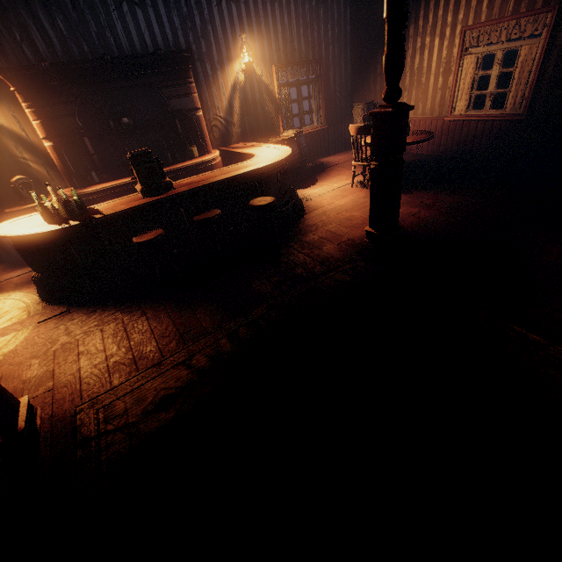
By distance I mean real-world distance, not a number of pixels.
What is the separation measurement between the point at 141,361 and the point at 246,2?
25.1ft

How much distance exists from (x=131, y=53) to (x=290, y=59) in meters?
3.76

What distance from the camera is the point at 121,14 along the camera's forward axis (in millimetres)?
5129

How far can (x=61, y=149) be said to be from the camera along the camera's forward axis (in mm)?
5102

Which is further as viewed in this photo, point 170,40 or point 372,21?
point 372,21

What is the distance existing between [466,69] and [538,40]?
119cm

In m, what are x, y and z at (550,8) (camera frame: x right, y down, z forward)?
(4.47, -4.53, 4.67)

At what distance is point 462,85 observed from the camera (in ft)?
20.1

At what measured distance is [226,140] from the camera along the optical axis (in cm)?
707

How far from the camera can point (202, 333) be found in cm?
303

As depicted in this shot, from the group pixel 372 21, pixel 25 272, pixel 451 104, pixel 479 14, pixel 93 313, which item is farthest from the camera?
pixel 372 21

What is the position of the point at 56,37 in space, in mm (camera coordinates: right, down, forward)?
(-3836, -4167, 4805)

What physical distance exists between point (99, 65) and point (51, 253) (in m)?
3.54

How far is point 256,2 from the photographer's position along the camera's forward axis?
622cm

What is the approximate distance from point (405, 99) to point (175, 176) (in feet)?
20.2

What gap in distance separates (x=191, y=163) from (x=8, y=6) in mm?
3374

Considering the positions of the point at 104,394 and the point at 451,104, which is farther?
the point at 451,104

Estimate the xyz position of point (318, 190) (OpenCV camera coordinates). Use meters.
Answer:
(0.83, -2.00, 6.23)

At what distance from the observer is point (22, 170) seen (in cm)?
523

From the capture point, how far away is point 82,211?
3891 mm

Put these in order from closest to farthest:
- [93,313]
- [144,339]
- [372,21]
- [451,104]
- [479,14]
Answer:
[144,339] → [93,313] → [479,14] → [451,104] → [372,21]

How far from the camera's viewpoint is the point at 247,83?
679 centimetres

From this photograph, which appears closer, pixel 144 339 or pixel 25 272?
pixel 144 339
